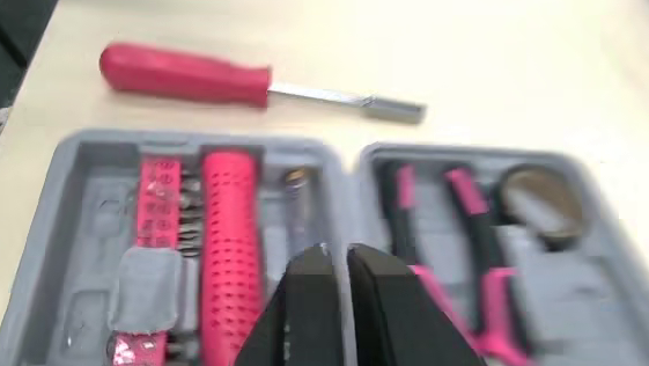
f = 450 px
**How long is the handle at (144,68) in actual size (cm)? Digits only.**
8.3

**Hey, how wide's the handle at (144,68) (cm)? Digits only.**
2.3

